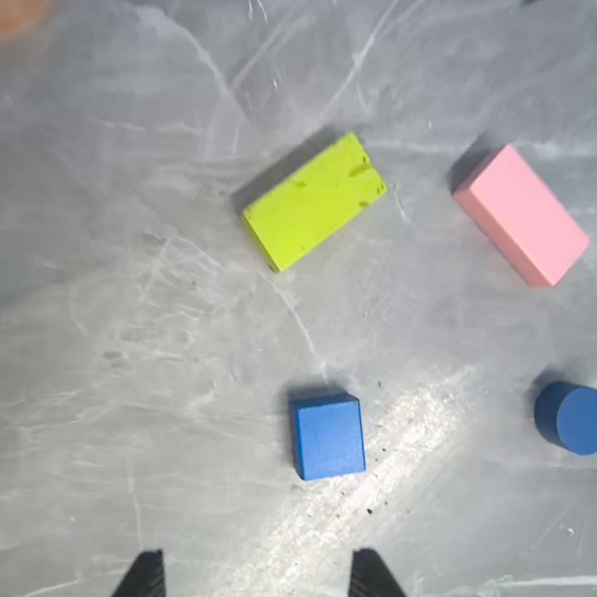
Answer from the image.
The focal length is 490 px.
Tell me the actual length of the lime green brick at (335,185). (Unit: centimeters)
6.0cm
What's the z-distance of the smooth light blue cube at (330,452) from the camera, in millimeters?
212mm
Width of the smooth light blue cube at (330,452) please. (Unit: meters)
0.030m
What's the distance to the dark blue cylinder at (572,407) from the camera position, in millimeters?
228mm
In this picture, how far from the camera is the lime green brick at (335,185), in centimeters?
21.3cm
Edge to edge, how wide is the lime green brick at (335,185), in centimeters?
3.0cm
